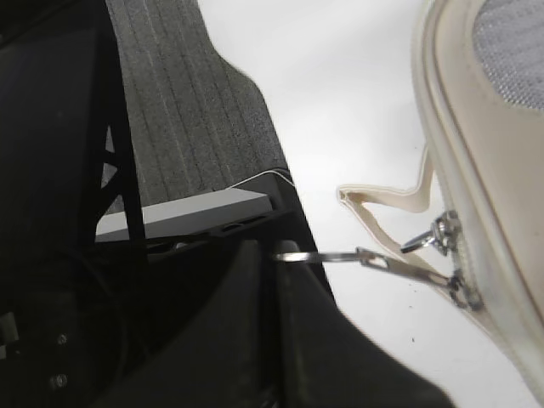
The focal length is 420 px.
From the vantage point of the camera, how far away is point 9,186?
1.252ft

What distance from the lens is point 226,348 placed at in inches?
2.76

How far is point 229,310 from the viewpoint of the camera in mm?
83

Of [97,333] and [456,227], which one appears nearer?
[456,227]

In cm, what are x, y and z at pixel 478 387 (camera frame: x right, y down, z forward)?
(10.7, 10.4, 22.1)

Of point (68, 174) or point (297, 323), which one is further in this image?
point (68, 174)

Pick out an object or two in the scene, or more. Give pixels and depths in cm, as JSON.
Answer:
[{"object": "zipper track", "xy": [463, 191], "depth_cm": 13.5}, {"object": "loose strap", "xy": [395, 200], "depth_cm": 25.2}]

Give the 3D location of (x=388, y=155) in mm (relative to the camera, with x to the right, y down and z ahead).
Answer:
(71, -20, 256)

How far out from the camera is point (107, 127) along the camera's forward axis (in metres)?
0.370

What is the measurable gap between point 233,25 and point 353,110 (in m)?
0.117

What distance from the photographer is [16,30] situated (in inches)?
15.63

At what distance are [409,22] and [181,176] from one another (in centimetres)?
113.3

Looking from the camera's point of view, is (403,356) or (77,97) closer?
(403,356)

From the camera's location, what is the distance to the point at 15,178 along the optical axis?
0.379m

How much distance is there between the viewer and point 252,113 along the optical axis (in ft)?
4.014

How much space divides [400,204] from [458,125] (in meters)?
0.118

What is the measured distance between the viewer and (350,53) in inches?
10.78

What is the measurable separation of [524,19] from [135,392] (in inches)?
6.05
